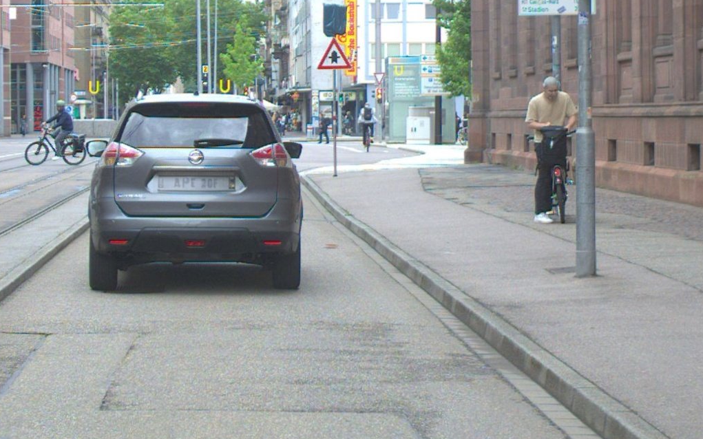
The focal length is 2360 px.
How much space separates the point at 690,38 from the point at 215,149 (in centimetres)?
2005

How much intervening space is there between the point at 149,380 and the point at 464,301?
5.77 meters

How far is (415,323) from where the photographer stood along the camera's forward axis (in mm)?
17445

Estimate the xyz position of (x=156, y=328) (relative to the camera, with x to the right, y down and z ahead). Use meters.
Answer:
(-1.38, 0.77, 16.69)

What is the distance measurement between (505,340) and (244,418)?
14.2ft

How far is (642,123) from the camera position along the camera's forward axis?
128 feet

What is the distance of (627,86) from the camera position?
41.7m

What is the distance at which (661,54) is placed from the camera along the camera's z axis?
3818cm

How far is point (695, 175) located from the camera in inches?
1360

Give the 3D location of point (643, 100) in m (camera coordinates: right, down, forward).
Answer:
(5.06, -2.05, 41.21)

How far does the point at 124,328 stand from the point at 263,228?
2.64 m

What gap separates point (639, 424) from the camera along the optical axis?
10985mm

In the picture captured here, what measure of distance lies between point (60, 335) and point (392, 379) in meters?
3.44

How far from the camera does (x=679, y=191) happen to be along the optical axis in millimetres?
35577

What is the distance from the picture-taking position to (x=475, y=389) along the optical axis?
13.3 metres

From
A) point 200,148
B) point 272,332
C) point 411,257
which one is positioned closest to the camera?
point 272,332

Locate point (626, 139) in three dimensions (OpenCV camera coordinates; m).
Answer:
(4.75, -1.38, 41.02)

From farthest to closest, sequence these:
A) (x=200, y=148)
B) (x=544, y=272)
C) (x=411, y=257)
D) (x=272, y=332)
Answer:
(x=411, y=257) > (x=544, y=272) > (x=200, y=148) > (x=272, y=332)

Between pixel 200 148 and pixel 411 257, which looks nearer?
pixel 200 148

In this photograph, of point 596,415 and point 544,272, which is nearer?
point 596,415

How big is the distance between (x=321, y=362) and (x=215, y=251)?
448 cm

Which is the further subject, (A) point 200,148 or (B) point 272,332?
(A) point 200,148

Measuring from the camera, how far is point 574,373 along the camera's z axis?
13205mm
